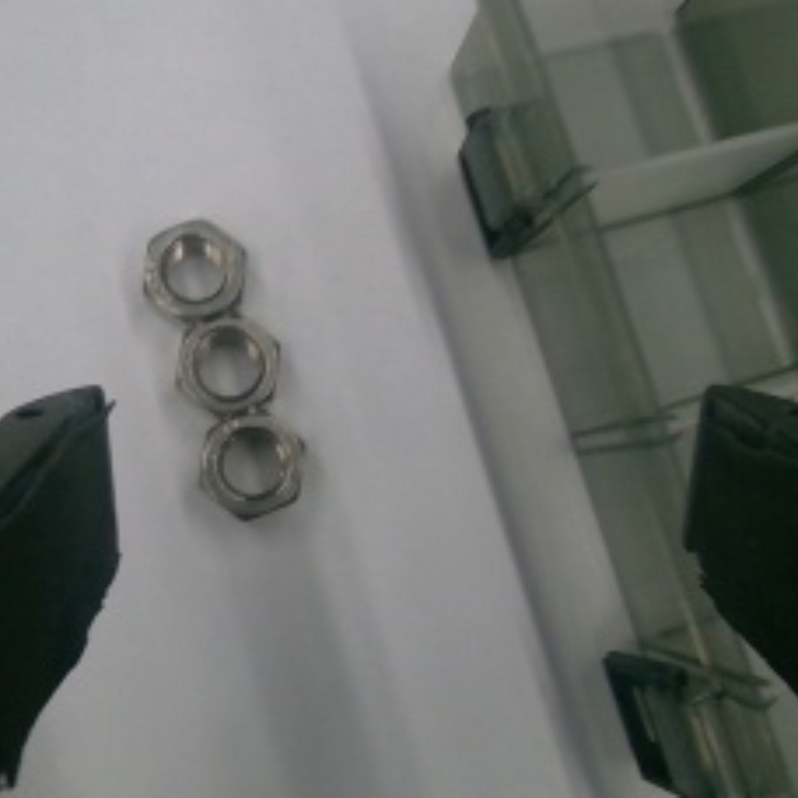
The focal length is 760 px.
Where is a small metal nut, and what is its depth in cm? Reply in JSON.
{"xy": [194, 239], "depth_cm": 16.4}
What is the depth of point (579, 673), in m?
0.171
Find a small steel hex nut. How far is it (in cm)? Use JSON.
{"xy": [232, 334], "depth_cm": 16.4}
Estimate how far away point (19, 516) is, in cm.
7.1
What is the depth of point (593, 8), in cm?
19.6
